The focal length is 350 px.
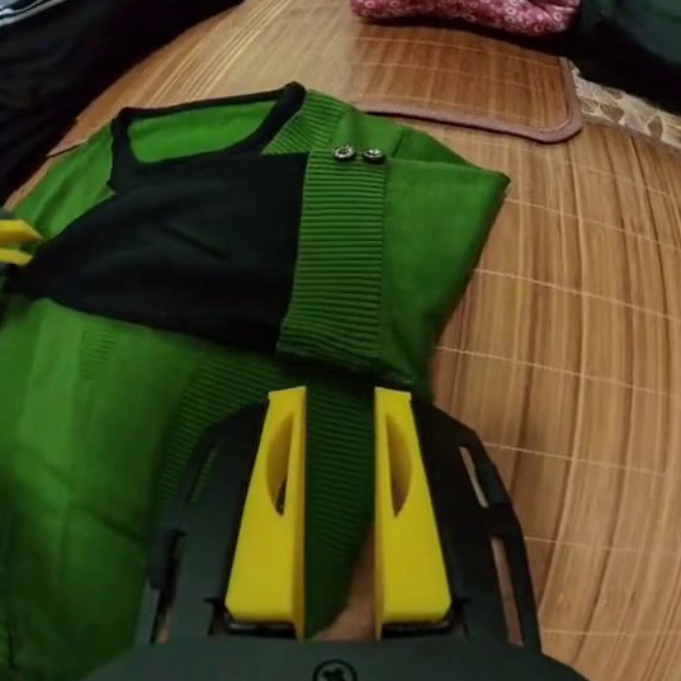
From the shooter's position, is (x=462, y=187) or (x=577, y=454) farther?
(x=462, y=187)

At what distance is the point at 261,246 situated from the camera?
239mm

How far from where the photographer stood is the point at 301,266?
226mm

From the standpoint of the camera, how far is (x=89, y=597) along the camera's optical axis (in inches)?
7.34

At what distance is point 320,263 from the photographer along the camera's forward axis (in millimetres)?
223

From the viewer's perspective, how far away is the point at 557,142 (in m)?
0.247

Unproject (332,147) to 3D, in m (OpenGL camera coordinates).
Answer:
(-0.006, 0.150, -0.257)

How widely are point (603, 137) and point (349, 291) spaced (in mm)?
283

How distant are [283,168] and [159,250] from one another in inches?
4.40

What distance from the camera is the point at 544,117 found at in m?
0.253

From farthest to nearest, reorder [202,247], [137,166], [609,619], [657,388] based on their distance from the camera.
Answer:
[137,166]
[202,247]
[657,388]
[609,619]

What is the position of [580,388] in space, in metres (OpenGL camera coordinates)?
(0.149, -0.024, -0.189)

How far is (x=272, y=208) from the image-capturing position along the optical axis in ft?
0.804

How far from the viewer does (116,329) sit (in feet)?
0.822

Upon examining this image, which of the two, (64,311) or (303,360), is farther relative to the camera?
(64,311)

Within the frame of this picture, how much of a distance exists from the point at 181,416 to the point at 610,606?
311 millimetres

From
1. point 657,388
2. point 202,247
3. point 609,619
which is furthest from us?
point 202,247

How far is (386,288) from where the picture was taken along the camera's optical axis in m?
0.207

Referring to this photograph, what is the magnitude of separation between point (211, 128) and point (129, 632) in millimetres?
432

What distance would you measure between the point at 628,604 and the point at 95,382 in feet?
1.366

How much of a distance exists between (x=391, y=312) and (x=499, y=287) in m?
0.077

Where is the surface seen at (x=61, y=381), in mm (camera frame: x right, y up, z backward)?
(-241, -24, -248)
